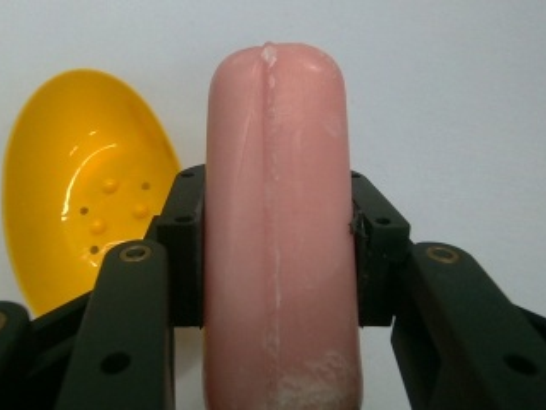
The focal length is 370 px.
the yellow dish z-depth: 17.1 centimetres
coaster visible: no
